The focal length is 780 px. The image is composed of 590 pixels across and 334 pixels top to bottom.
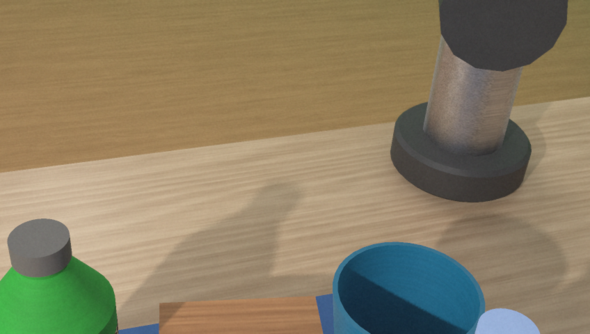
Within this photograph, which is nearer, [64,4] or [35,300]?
[35,300]

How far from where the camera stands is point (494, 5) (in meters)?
0.605

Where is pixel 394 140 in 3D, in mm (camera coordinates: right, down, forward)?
(93, -24, 735)

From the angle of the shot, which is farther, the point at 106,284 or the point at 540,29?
the point at 540,29

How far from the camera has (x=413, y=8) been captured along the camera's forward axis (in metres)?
2.582

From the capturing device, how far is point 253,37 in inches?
91.54

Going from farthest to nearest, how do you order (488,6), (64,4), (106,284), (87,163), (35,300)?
(64,4) > (87,163) > (488,6) > (106,284) > (35,300)

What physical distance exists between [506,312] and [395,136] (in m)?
0.359

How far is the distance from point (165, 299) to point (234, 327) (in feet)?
0.404

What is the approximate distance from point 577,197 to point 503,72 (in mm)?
153

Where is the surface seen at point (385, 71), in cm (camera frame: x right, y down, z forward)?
(25.5, -27.0, 221.4)

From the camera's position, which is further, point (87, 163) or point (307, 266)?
point (87, 163)

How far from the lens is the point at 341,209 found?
686mm

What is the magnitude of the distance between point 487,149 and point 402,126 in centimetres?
8.2

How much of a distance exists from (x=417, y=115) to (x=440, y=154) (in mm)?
66

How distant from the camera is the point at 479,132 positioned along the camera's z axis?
69.0 cm

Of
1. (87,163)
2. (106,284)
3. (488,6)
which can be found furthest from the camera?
(87,163)

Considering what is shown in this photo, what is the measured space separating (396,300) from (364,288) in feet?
0.087

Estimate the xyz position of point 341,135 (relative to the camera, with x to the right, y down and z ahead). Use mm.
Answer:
(46, -32, 782)

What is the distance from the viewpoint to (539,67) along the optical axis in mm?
2297

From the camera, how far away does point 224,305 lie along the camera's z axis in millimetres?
491

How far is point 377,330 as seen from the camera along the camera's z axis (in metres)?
0.515

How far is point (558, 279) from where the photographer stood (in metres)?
0.632
